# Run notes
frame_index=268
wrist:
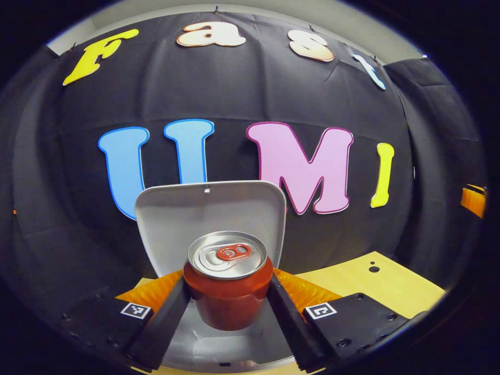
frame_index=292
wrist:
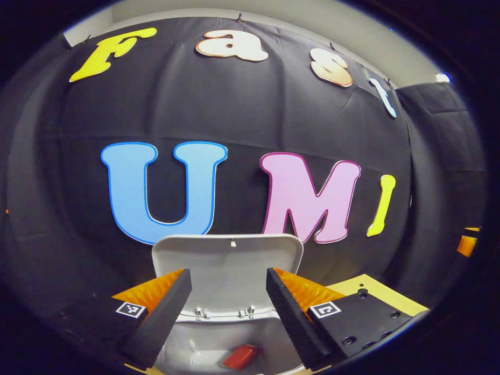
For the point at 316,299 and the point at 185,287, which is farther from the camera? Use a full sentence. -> Comparing how far the point at 316,299 and the point at 185,287 are from the camera, the farther is the point at 185,287.
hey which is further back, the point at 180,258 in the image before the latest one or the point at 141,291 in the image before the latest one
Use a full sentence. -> Comparing the point at 180,258 in the image before the latest one with the point at 141,291 in the image before the latest one, the object at greater depth is the point at 180,258 in the image before the latest one.
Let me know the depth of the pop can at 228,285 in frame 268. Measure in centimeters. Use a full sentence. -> The range from the camera to the pop can at 228,285 in frame 268 is 9.1 centimetres.
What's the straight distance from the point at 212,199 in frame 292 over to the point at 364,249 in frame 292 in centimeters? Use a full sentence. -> distance from the point at 212,199 in frame 292 to the point at 364,249 in frame 292 is roughly 70.1 centimetres
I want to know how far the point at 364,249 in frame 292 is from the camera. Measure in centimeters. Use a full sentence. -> In camera coordinates, the point at 364,249 in frame 292 has a depth of 59.9 centimetres.
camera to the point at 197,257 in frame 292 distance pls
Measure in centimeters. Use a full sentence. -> From the lens, the point at 197,257 in frame 292 is about 18.4 centimetres away.
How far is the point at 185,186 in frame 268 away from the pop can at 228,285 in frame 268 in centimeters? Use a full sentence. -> The direct distance between the point at 185,186 in frame 268 and the pop can at 228,285 in frame 268 works out to 13.4 centimetres.
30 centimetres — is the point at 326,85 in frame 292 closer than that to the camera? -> No.
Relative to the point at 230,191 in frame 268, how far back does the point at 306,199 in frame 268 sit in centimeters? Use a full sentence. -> The depth offset of the point at 306,199 in frame 268 relative to the point at 230,191 in frame 268 is 30.0 centimetres.
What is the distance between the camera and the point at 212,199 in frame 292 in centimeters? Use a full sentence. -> The distance from the camera to the point at 212,199 in frame 292 is 41.8 centimetres.
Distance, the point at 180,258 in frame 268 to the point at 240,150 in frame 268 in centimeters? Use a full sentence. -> Going straight from the point at 180,258 in frame 268 to the point at 240,150 in frame 268 covers 32.8 centimetres.
